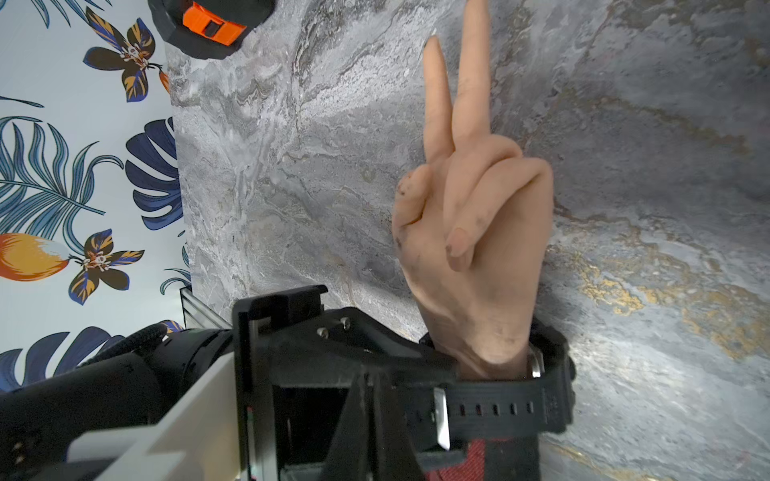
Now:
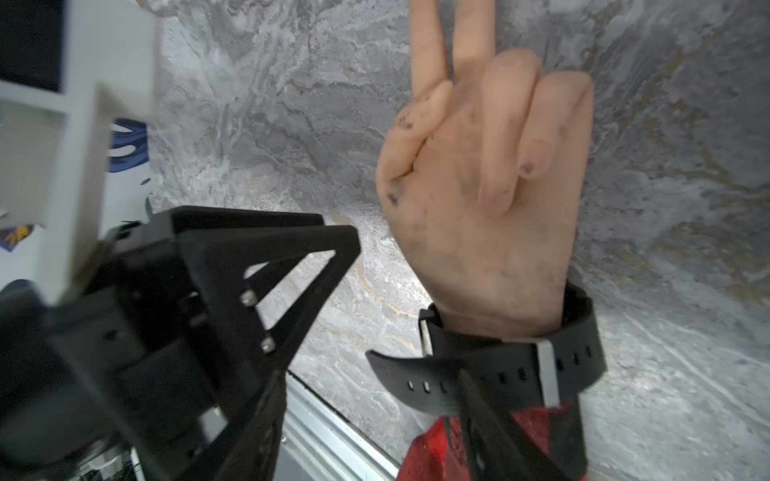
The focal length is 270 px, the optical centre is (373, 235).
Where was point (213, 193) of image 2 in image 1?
[236, 241]
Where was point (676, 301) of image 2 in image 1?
[556, 301]
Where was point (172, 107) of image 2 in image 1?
[200, 174]
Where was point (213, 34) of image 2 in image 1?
[228, 119]
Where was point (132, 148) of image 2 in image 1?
[170, 208]
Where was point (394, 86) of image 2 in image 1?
[358, 156]
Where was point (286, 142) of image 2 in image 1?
[287, 199]
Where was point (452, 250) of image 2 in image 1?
moved
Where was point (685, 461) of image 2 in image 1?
[583, 420]
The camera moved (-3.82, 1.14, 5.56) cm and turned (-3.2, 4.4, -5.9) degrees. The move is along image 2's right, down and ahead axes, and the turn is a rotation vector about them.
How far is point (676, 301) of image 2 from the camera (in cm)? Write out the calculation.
In image 1: (556, 301)
Lens distortion: small
With the camera's turn undone = (556, 301) rotated by (3.2, -4.4, 5.9) degrees = (519, 299)
Disparity in x = 519 − 676 = -157 px
Pixels from centre = 519 − 373 = 146 px
Depth = (focal length × move right − pixels from centre × move ahead) / disparity = (270 × (-3.82) − 146 × 5.56) / (-157) = (-1031.4 − 811.76) / (-157) = -1843.16 / (-157) = 11.7 cm
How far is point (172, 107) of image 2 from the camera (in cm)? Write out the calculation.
In image 1: (200, 174)
Lens distortion: small, but non-square pixels can throw off triangulation
Depth ≈ 36.6 cm
